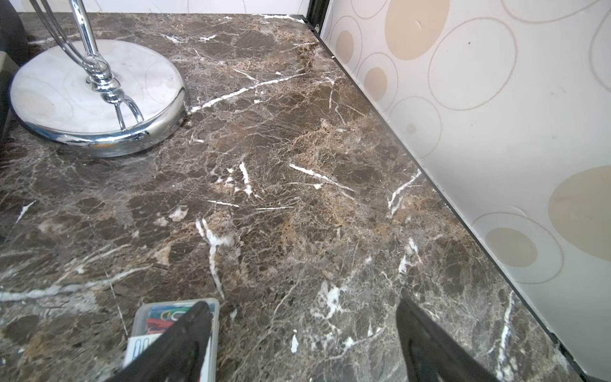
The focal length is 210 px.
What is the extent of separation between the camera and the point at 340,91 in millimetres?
349

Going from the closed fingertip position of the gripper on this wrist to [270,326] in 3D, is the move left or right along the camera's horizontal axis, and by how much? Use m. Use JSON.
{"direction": "left", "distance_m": 0.029}

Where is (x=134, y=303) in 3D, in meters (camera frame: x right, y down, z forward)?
(-0.128, 0.080, 0.161)

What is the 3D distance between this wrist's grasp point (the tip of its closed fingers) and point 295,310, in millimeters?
104

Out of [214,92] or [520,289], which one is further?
[520,289]

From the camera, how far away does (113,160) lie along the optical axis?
20.6 centimetres

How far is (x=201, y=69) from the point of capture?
29.2 centimetres

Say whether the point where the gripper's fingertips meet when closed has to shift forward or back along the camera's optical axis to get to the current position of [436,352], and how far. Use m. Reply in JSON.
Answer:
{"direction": "back", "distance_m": 0.028}

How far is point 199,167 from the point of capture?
22.5 cm

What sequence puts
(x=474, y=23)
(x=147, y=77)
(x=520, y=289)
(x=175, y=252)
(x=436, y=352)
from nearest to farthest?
(x=436, y=352)
(x=175, y=252)
(x=147, y=77)
(x=474, y=23)
(x=520, y=289)

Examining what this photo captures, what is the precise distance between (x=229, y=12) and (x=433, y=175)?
46.3 cm

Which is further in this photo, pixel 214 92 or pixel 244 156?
pixel 214 92

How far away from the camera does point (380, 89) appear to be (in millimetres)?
418

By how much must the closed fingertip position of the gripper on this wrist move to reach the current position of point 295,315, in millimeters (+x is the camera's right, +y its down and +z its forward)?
(-8, 51, 90)

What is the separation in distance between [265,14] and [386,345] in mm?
508

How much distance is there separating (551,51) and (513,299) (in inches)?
10.26

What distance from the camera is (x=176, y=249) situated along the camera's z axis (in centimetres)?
18.5

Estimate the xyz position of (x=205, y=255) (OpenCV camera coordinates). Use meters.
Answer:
(-0.088, 0.054, 0.189)

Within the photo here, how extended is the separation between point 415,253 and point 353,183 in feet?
0.34

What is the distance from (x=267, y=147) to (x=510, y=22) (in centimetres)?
31.5

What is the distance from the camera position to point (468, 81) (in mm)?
298

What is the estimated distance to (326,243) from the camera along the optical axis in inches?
8.79

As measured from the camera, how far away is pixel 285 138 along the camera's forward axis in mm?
274

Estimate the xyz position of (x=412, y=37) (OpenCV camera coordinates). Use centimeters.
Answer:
(17.3, -22.7, 34.1)

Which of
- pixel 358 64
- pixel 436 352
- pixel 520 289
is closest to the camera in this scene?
pixel 436 352

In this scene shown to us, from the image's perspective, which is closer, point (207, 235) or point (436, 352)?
point (436, 352)

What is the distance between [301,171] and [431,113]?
251 mm
